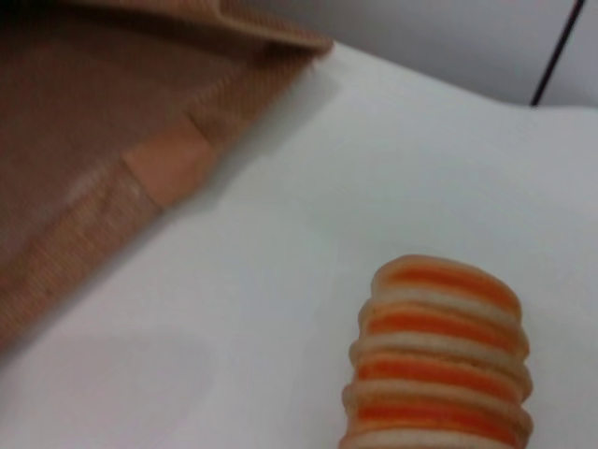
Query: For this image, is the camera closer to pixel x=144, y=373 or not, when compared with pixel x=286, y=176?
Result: Yes.
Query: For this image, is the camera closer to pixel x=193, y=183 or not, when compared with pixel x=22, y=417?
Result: No.
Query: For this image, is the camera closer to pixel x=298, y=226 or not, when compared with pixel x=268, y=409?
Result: No.
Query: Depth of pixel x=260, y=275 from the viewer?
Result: Roughly 0.252 m.
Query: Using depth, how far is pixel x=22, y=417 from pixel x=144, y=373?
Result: Roughly 0.047 m.
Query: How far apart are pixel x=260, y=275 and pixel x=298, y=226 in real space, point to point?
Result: Roughly 0.031 m.
